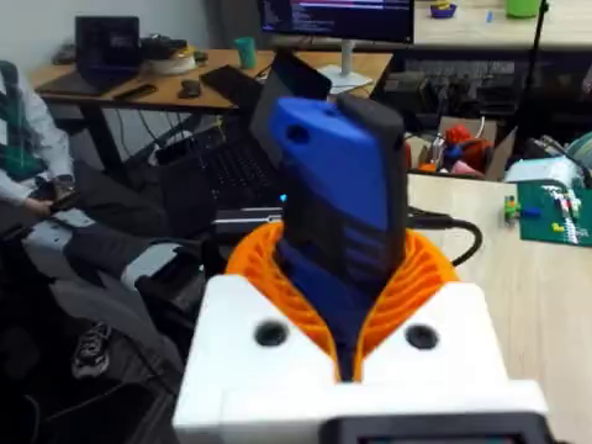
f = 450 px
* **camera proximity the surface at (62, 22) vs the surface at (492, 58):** the surface at (492, 58)
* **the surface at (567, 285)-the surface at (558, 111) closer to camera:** the surface at (567, 285)
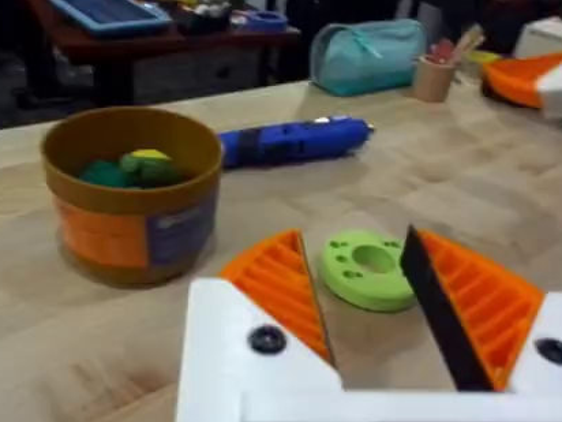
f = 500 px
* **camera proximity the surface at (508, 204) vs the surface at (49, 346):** the surface at (49, 346)
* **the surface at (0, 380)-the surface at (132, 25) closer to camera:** the surface at (0, 380)
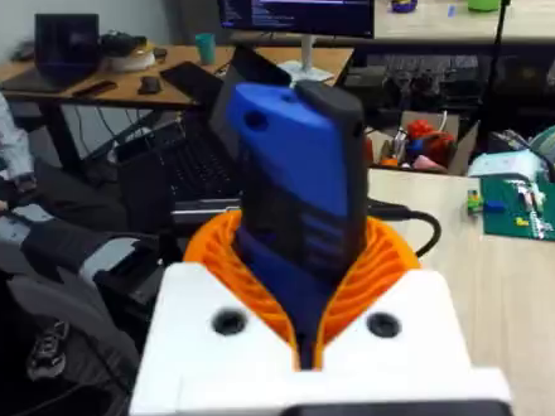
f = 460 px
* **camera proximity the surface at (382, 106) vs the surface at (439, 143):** the surface at (439, 143)
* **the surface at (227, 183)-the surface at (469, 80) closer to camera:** the surface at (227, 183)
